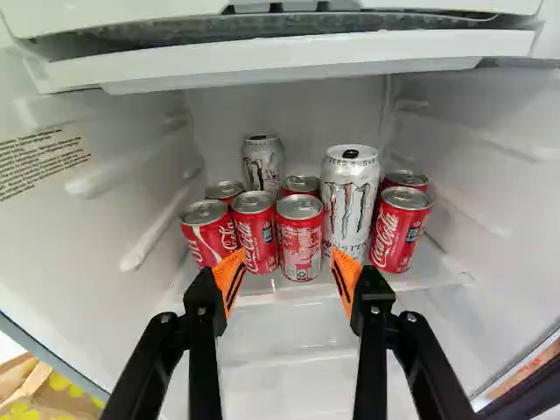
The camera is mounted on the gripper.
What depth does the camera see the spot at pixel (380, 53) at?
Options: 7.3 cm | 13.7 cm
13.7 cm

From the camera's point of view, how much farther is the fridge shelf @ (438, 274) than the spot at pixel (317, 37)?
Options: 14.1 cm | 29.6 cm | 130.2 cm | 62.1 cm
14.1 cm

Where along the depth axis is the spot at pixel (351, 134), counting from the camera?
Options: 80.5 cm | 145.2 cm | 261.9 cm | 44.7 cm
44.7 cm

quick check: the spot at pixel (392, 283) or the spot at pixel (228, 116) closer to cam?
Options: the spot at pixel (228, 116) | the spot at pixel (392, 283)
the spot at pixel (392, 283)

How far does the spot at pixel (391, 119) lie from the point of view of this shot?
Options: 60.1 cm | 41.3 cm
41.3 cm

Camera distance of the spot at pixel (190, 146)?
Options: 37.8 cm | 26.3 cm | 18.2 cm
37.8 cm

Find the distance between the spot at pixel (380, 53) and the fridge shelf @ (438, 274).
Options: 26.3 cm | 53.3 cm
26.3 cm

